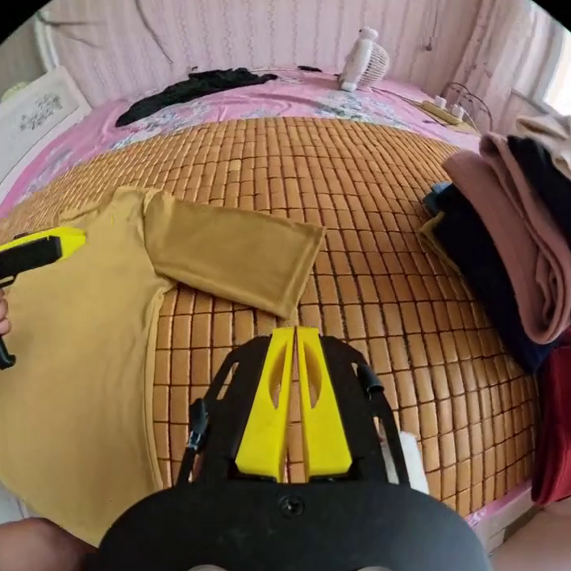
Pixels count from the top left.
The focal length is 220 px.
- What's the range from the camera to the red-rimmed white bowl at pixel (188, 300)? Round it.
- I can't see the red-rimmed white bowl here.
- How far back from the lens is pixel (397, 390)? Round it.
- Somewhere near 22 cm.
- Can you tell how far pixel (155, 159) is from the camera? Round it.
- Close to 48 cm.
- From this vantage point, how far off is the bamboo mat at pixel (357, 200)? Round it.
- The depth is 38 cm.
